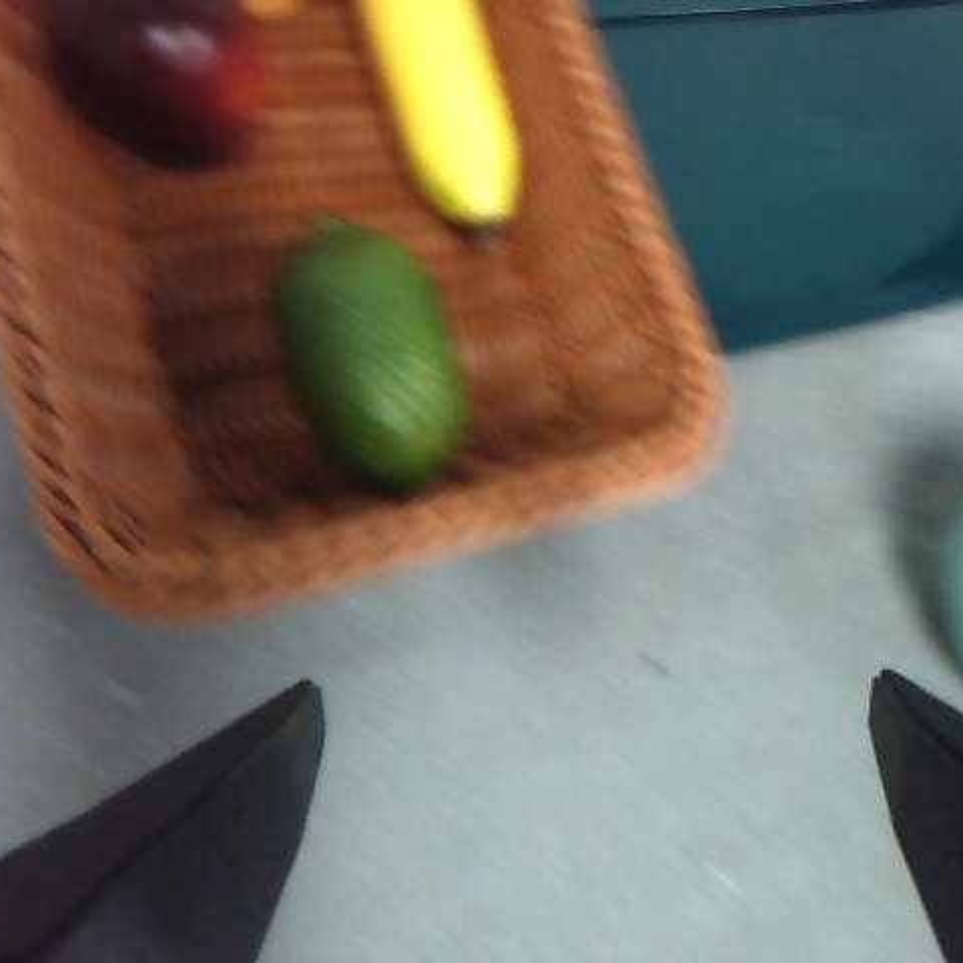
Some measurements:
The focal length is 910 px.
<question>Cutting the photo along a vertical line between the dark red fruit at (163, 77) and the banana, which half, right or left, would the banana end up in?</question>
<answer>Right.</answer>
<question>Suppose the avocado stays put and the dark red fruit at (163, 77) is blown toward it. Would the dark red fruit at (163, 77) drift to the right in the photo?</question>
<answer>Yes.</answer>
<question>Relative to the gripper in the camera image, which side does the banana leave unoccupied, left or right?</question>
<answer>Right.</answer>
<question>If the gripper visits the avocado and then comes home, is the outward part of the trip rightward as seen from the wrist camera?</question>
<answer>No.</answer>
<question>Scanning this photo from top to bottom, which do you reach first, the avocado or the banana?</question>
<answer>The banana.</answer>
